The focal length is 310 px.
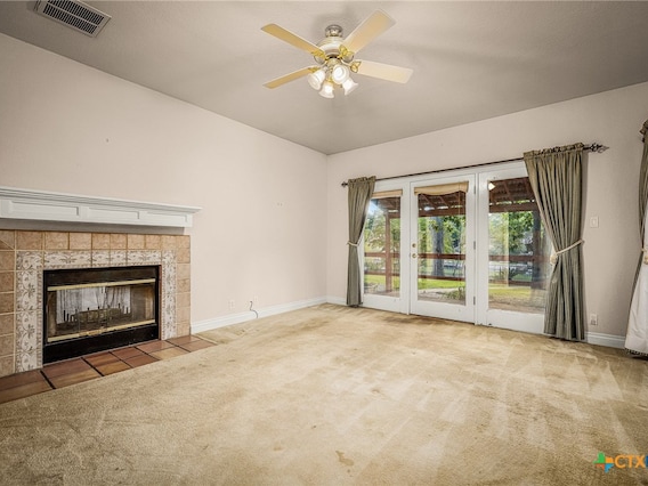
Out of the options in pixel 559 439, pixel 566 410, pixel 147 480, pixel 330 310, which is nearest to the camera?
pixel 147 480

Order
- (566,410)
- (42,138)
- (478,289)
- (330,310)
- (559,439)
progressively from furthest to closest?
(330,310)
(478,289)
(42,138)
(566,410)
(559,439)

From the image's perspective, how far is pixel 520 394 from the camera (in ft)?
7.80

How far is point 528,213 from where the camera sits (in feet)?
13.4

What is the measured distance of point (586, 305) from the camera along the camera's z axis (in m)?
3.65

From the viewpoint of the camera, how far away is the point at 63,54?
298 centimetres

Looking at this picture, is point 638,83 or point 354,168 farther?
point 354,168

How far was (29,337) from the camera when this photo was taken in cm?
280

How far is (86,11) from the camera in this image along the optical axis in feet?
7.86

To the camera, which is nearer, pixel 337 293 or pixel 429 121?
pixel 429 121

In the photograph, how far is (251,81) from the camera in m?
3.40

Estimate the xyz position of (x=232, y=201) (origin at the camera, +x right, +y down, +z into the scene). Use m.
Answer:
(-1.34, -0.61, 4.49)

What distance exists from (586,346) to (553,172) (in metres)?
2.07

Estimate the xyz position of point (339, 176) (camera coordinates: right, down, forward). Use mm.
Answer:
(308, -1309, 6021)

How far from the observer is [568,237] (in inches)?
145

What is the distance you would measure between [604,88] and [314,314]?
4732mm

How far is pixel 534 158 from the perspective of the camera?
12.9 ft

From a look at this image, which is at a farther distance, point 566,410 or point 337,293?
point 337,293

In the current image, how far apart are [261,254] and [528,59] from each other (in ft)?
13.3

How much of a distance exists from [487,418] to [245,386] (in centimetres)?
180

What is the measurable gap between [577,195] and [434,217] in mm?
1800

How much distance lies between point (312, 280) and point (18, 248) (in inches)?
157

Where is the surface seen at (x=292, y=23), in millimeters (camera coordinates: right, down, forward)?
(-252, -1780, 2490)
